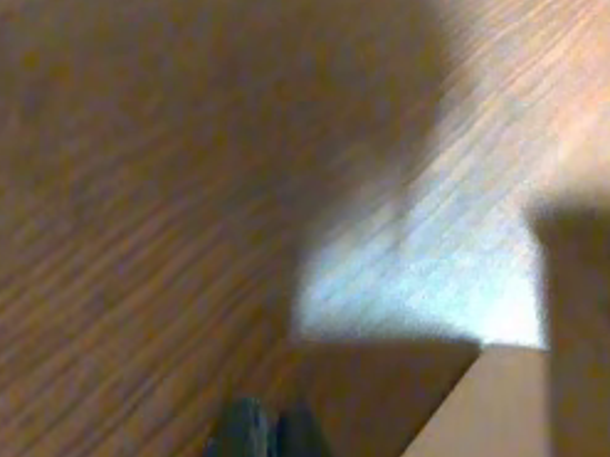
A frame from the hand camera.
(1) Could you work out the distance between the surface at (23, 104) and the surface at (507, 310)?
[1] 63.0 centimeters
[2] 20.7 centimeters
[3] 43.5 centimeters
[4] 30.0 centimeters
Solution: [2]
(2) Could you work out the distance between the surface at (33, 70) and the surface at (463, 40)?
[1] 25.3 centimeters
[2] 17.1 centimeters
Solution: [2]
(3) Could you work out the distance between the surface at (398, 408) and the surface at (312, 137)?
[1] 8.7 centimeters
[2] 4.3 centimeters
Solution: [1]
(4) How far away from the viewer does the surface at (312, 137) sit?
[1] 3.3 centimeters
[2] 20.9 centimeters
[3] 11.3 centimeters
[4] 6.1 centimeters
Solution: [2]
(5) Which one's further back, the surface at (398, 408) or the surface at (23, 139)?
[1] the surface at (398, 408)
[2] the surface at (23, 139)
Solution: [1]
